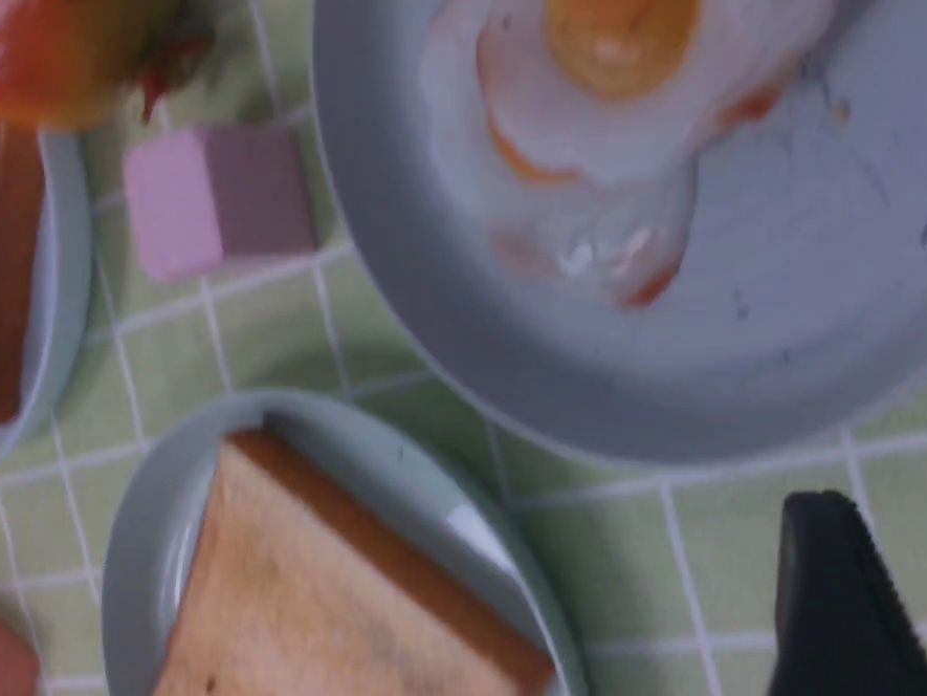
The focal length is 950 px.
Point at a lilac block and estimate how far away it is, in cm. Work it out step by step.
Pixel: (216, 183)
Endpoints: (130, 214), (304, 180)
Span in the image = sqrt((304 - 130)**2 + (214 - 180)**2) = 177 px
Actual span ~ 5.0 cm
Depth = focal length * actual span / span in the image = 950 * 5.0 / 177 = 26.8 cm
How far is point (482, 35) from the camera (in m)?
0.24
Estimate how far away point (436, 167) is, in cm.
26.2
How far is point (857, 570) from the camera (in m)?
0.10
